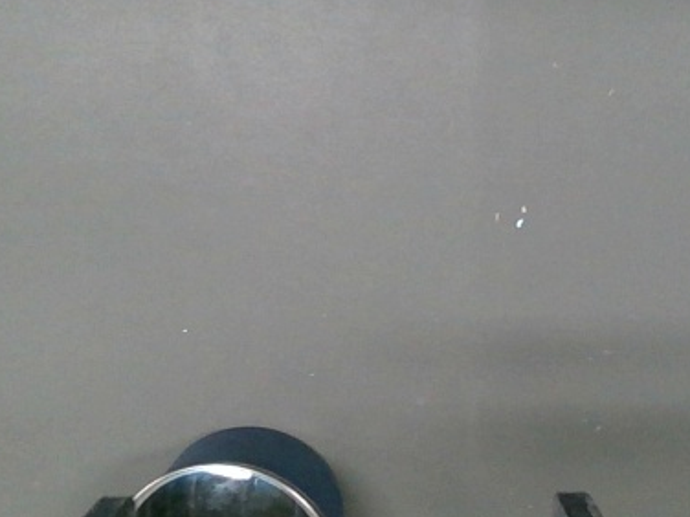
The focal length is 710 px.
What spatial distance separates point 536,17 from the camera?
1.731ft

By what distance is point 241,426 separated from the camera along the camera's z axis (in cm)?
60.5

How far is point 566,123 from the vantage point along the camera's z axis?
0.537 metres

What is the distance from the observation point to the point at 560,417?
57.4 cm

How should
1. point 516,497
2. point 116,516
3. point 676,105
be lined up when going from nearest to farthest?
point 116,516 → point 676,105 → point 516,497

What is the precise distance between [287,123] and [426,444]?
0.938 ft

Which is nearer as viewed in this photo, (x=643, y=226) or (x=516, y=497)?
(x=643, y=226)

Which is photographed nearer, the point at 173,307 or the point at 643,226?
the point at 643,226

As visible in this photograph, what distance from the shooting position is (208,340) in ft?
1.954

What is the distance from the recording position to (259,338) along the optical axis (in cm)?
59.1

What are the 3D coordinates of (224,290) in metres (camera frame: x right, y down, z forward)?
(-0.097, 0.026, 0.587)

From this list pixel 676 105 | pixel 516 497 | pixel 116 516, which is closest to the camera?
pixel 116 516

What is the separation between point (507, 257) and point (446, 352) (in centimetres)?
9.2

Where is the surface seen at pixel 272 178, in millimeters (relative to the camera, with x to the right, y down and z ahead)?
(-56, -63, 568)

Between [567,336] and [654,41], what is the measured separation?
236 millimetres

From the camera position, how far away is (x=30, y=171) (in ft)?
1.931

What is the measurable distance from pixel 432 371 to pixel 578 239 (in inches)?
6.25

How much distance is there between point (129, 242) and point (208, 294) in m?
0.076

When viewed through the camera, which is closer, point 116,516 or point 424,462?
point 116,516

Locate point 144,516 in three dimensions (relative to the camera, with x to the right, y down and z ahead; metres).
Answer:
(-0.149, 0.192, 0.536)

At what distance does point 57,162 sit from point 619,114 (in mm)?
443

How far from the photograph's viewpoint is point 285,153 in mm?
564

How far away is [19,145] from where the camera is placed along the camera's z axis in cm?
58.6
